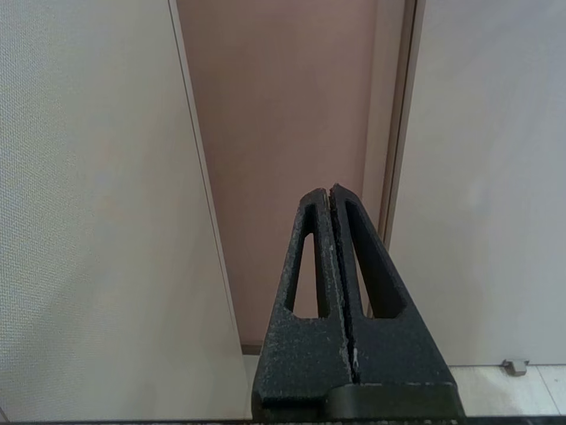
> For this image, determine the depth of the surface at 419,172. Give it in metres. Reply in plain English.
Seen from the camera, the surface at 419,172 lies at a depth of 0.598 m.
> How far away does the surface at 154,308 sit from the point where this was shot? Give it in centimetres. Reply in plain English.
The distance between the lens and the surface at 154,308 is 40.3 cm.
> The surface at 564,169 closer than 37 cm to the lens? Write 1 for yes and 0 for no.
0
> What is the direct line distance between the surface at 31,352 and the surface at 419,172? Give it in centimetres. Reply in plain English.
In the real scene, the surface at 31,352 and the surface at 419,172 are separated by 54.0 cm, point to point.
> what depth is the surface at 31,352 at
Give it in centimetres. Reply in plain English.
Along the camera's viewing axis, the surface at 31,352 is 22.5 cm out.
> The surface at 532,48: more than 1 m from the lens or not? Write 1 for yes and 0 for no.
0
